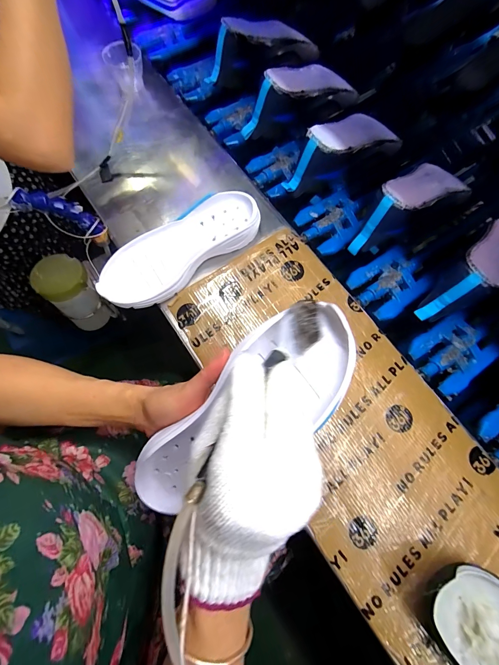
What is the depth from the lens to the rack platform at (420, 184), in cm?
46.6
